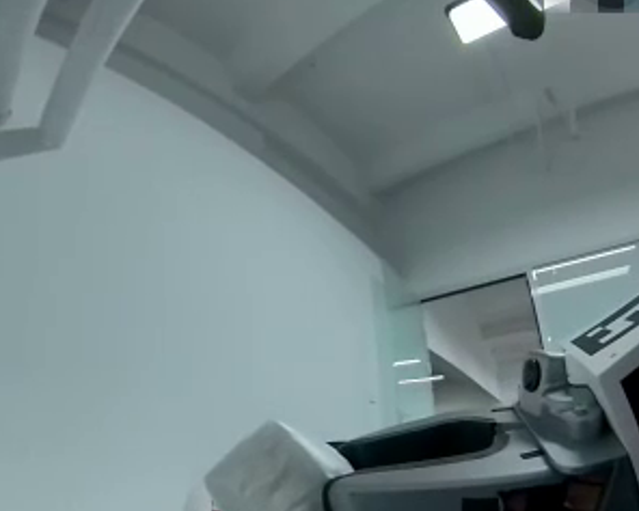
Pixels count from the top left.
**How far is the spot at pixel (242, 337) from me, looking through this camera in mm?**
1146

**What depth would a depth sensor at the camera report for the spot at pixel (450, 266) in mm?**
2824

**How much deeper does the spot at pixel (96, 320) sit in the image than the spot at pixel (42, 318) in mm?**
116

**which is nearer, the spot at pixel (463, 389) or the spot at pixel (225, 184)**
spot at pixel (225, 184)

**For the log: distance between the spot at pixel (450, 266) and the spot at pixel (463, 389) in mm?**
1864

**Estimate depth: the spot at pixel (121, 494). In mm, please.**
567

